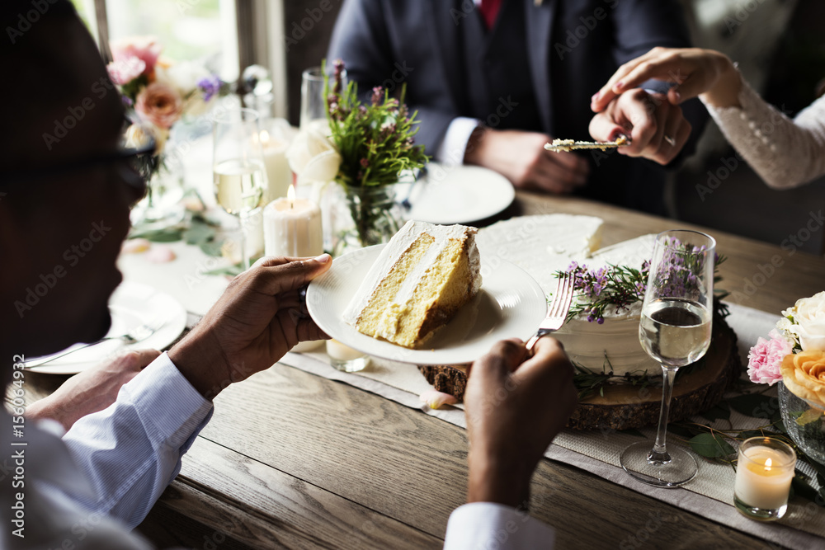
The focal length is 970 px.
The overall length of the wine glass at <674, 341> works out to 21 cm.
Judging true size, the larger of the white plate at <459, 336> and the wood slice cake stand is the wood slice cake stand.
The width of the flower arrangement at <360, 156> is 16 cm.
The width of the wine glass at <674, 341> is 6 cm.
